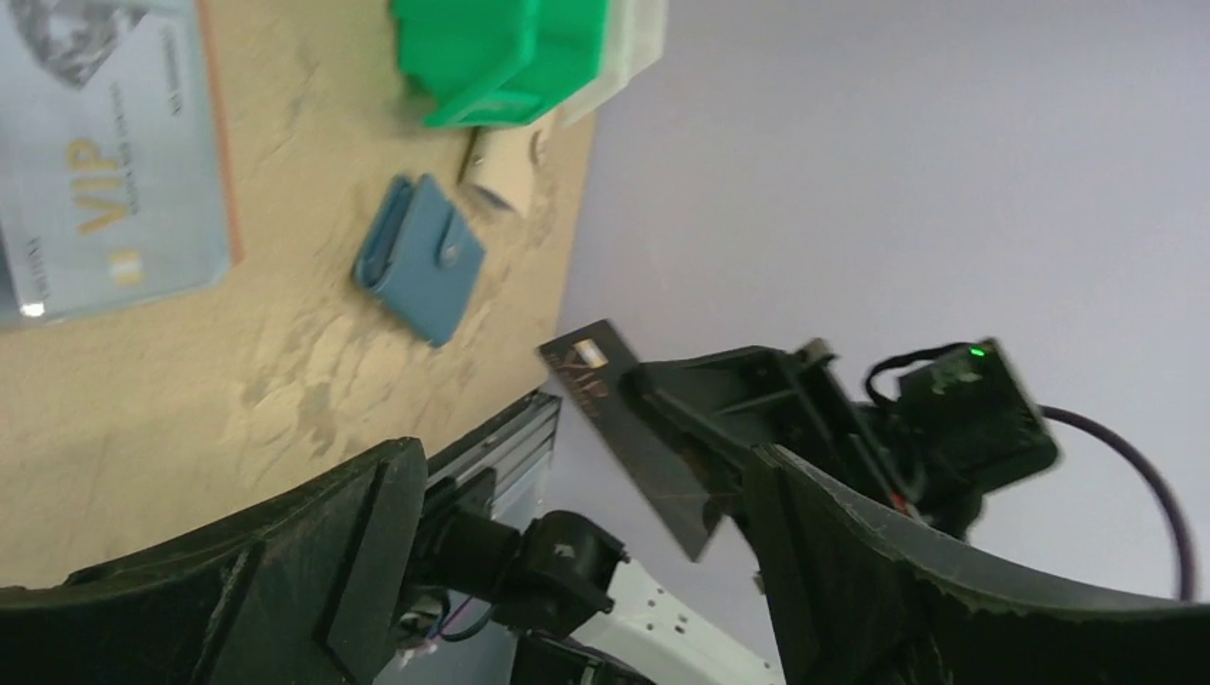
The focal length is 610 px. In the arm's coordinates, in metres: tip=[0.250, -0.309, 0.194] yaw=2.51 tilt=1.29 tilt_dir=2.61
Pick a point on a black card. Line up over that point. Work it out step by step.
Black card: at (590, 357)
Spot straight below the gripper: (49, 316)
Error right in the image ~ 0.078 m
Error up in the image ~ -0.048 m
Image right, in the arm's axes = (cos(yaw), sin(yaw)) = (cos(2.51), sin(2.51)) = (-0.807, 0.590)
Image up, in the arm's axes = (-sin(yaw), cos(yaw)) = (-0.590, -0.807)
Move = error right * image right + error up * image up = 0.078 * (-0.807, 0.590) + (-0.048) * (-0.590, -0.807) = (-0.035, 0.085) m
Goal = tip + move = (0.250, -0.309) + (-0.035, 0.085) = (0.215, -0.224) m
Length of the move = sqrt((-0.035)**2 + 0.085**2) = 0.092 m
Lined up already (within 0.02 m)? 0.092 >= 0.02, so no
